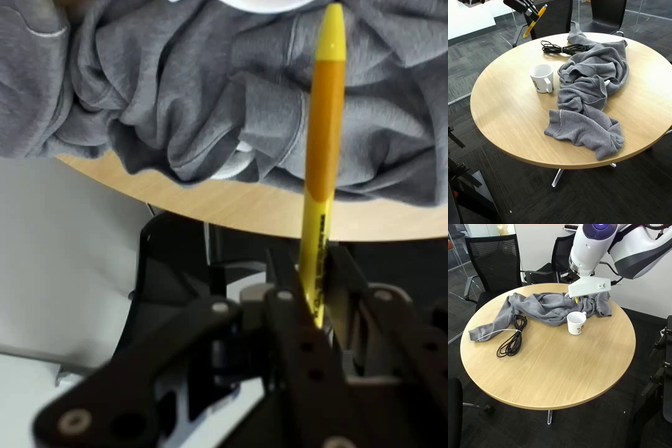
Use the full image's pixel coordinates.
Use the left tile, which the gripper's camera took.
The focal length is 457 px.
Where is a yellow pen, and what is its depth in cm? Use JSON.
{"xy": [326, 118], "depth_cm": 14.0}
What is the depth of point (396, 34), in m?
0.318
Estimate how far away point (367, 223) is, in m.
0.693
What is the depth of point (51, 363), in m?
1.373
